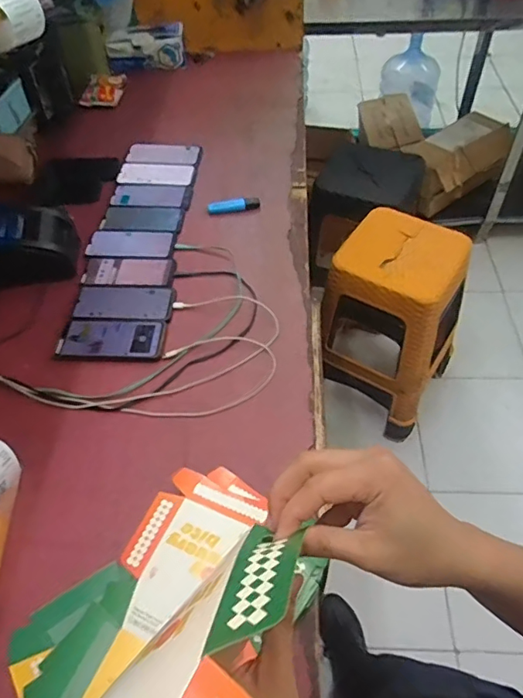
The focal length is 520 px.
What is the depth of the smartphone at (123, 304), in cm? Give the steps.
Opposite edges: (76, 302), (172, 305)
Real size across the view: about 16.6 cm
Size in the image = sqrt((172 - 76)^2 + (305 - 302)^2) = 96 px
Depth = focal length * real size / size in the image = 520 * 16.6 / 96 = 89.9 cm
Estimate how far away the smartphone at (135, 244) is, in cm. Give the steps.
Opposite edges: (88, 244), (174, 245)
Real size across the view: about 16.3 cm
Size in the image = sqrt((174 - 88)^2 + (245 - 244)^2) = 86 px
Depth = focal length * real size / size in the image = 520 * 16.3 / 86 = 98.6 cm
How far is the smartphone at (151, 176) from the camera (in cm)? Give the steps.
Opposite edges: (118, 173), (194, 176)
Real size across the view: about 16.7 cm
Size in the image = sqrt((194 - 118)^2 + (176 - 173)^2) = 76 px
Depth = focal length * real size / size in the image = 520 * 16.7 / 76 = 114.3 cm
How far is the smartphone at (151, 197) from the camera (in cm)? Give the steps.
Opposite edges: (113, 194), (191, 199)
Real size across the view: about 16.4 cm
Size in the image = sqrt((191 - 113)^2 + (199 - 194)^2) = 78 px
Depth = focal length * real size / size in the image = 520 * 16.4 / 78 = 109.3 cm
